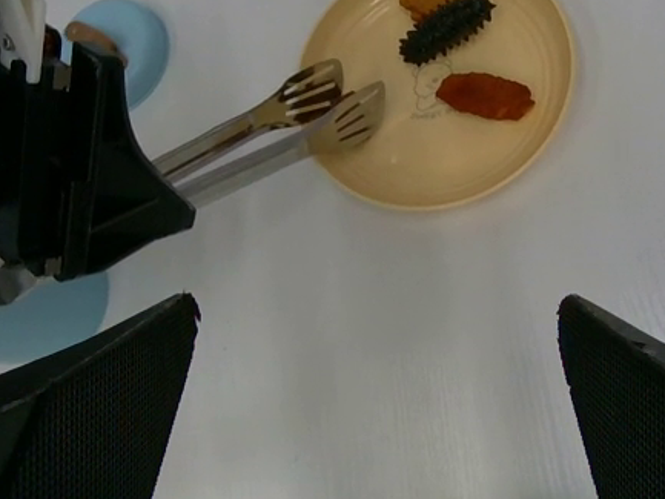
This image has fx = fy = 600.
The left-right offset of the food located at (490, 97) with respect to the end effector is 7.6 cm right.
With respect to the fingers, the plate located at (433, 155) is located on the right.
